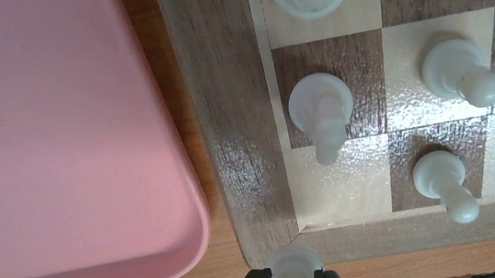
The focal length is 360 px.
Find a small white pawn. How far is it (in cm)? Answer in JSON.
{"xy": [438, 173], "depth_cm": 11.0}
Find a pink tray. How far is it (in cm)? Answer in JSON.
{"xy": [103, 208], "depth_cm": 14.6}
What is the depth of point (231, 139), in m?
0.110
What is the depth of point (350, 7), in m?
0.092
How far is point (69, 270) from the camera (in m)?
0.163
